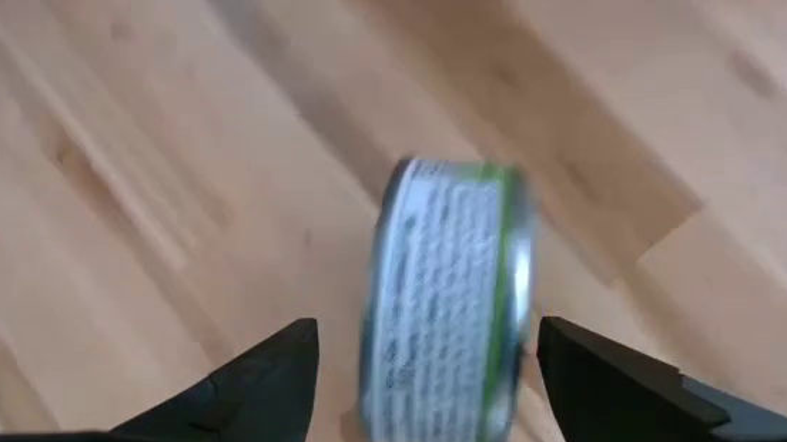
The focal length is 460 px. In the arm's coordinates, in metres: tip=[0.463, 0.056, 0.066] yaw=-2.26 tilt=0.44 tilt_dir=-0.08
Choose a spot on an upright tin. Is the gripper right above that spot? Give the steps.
Upright tin: at (446, 331)
Where the gripper would land: (436, 335)
Error right in the image ≈ 0.005 m
Error up in the image ≈ 0.004 m
Image right, in the arm's axes = (cos(yaw), sin(yaw)) = (cos(-2.26), sin(-2.26)) = (-0.636, -0.772)
Image up, in the arm's axes = (-sin(yaw), cos(yaw)) = (0.772, -0.636)
Move = error right × image right + error up × image up = 0.005 × (-0.636, -0.772) + 0.004 × (0.772, -0.636) = (0.000, -0.006) m
Target = tip + move = (0.463, 0.056) + (0.000, -0.006) = (0.463, 0.050) m
Length of the move = √(0.000² + (-0.006)²) = 0.006 m
Lined up (within 0.02 m)? 0.006 < 0.02, so yes
